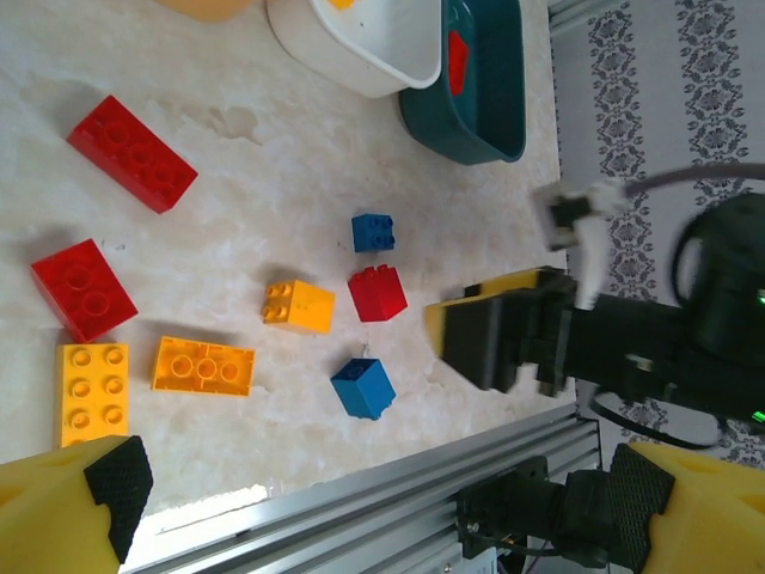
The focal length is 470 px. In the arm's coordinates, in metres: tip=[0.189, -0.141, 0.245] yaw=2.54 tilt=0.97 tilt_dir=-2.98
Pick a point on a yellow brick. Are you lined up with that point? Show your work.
Yellow brick: pixel (91, 394)
Going straight down, the gripper lands at: (72, 399)
Gap right in the picture ≈ 0.008 m
Gap up in the picture ≈ 0.003 m
Picture right, in the arm's axes = (cos(yaw), sin(yaw)) = (cos(2.54), sin(2.54)) = (-0.824, 0.566)
Picture up, in the arm's axes = (-sin(yaw), cos(yaw)) = (-0.566, -0.824)
Move = gap right * picture right + gap up * picture up = 0.008 * (-0.824, 0.566) + 0.003 * (-0.566, -0.824) = (-0.008, 0.002) m
New position = tip + move = (0.189, -0.141) + (-0.008, 0.002) = (0.181, -0.139) m
Distance to move = sqrt((-0.008)^2 + 0.002^2) = 0.008 m
Lined up (within 0.02 m)? 0.008 < 0.02, so yes
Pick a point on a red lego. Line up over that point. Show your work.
Red lego: pixel (112, 138)
Going straight down, the gripper lands at: (72, 399)
Gap right in the picture ≈ 0.005 m
Gap up in the picture ≈ 0.145 m
Picture right, in the arm's axes = (cos(yaw), sin(yaw)) = (cos(2.54), sin(2.54)) = (-0.824, 0.566)
Picture up, in the arm's axes = (-sin(yaw), cos(yaw)) = (-0.566, -0.824)
Move = gap right * picture right + gap up * picture up = 0.005 * (-0.824, 0.566) + 0.145 * (-0.566, -0.824) = (-0.086, -0.117) m
New position = tip + move = (0.189, -0.141) + (-0.086, -0.117) = (0.103, -0.258) m
Distance to move = sqrt((-0.086)^2 + (-0.117)^2) = 0.145 m
Lined up already (within 0.02 m)? 0.145 >= 0.02, so no
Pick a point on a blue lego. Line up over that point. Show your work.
Blue lego: pixel (362, 385)
Going straight down, the gripper lands at: (72, 399)
Gap right in the picture ≈ 0.197 m
Gap up in the picture ≈ 0.003 m
Picture right, in the arm's axes = (cos(yaw), sin(yaw)) = (cos(2.54), sin(2.54)) = (-0.824, 0.566)
Picture up, in the arm's axes = (-sin(yaw), cos(yaw)) = (-0.566, -0.824)
Move = gap right * picture right + gap up * picture up = 0.197 * (-0.824, 0.566) + 0.003 * (-0.566, -0.824) = (-0.164, 0.109) m
New position = tip + move = (0.189, -0.141) + (-0.164, 0.109) = (0.025, -0.032) m
Distance to move = sqrt((-0.164)^2 + 0.109^2) = 0.197 m
Lined up already (within 0.02 m)? 0.197 >= 0.02, so no
